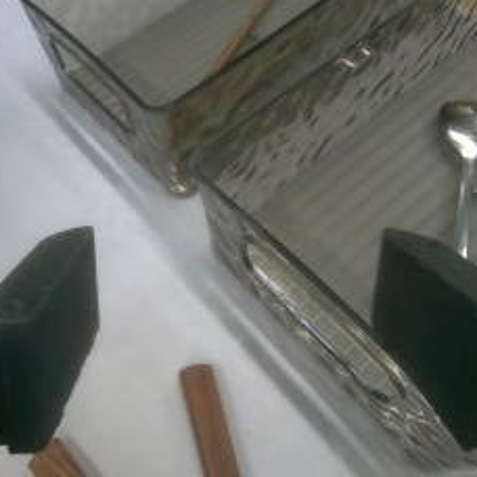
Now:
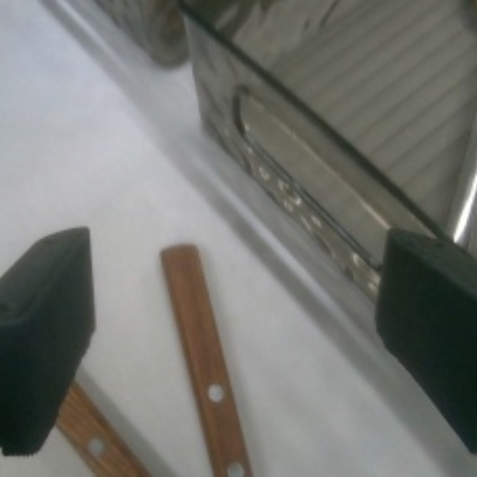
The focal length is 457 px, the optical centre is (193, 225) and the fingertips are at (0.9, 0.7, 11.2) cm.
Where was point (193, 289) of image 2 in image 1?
[210, 406]
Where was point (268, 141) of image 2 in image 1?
[269, 275]
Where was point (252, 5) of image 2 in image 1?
[255, 148]
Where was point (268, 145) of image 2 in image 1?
[269, 278]
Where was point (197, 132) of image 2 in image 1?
[210, 257]
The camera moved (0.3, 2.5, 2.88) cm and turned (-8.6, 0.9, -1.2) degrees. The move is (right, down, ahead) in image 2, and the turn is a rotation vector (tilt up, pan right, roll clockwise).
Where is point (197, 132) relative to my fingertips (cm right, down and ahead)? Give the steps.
Same point in image 1: (210, 257)
Lens distortion: small
With the camera's turn undone = (210, 257) rotated by (8.6, -0.9, 1.2) degrees = (203, 189)
Parallax in y = 189 - 132 = 57 px
Pixels from centre = 189 - 225 = -36 px
Depth = (focal length * move down - pixels from centre * move ahead) / parallax = (457 * 2.5 - (-36) * 2.88) / 57 = (1142.5 - (-103.68)) / 57 = 1246.18 / 57 = 21.9 cm
Right of the camera = (x - centre x) * depth / focal length = (197 - 193) * 21.9 / 457 = 0.2 cm
Down from the camera = (y - centre y) * depth / focal length = (132 - 225) * 21.9 / 457 = -4.5 cm
From the fingertips = (right, down, depth) - fingertips = (0.2, -4.5, 21.9) - (0.9, 0.7, 11.2) = (-0.7, -5.2, 10.7) cm
Would closing now pinch that exact spot? no
